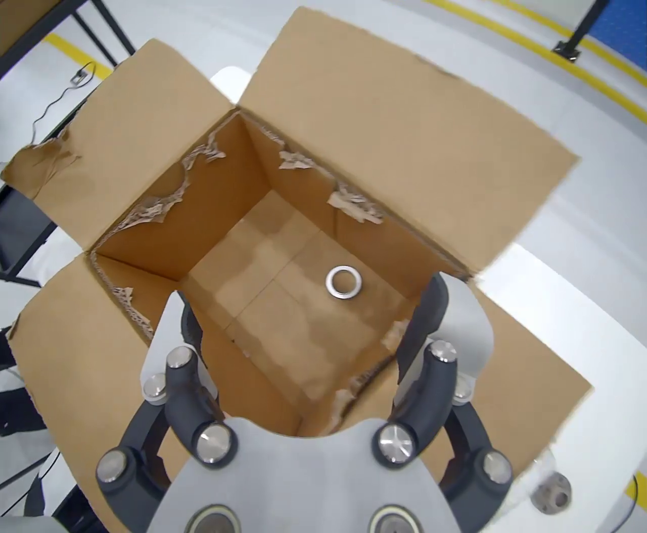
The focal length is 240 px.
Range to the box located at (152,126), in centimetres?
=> 26.0 centimetres
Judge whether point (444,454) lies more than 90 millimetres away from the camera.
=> yep
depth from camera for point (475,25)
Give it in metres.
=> 1.286 metres
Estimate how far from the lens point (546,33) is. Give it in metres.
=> 1.222 metres
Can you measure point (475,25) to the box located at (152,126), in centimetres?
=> 202.9 centimetres
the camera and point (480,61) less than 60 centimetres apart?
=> nope
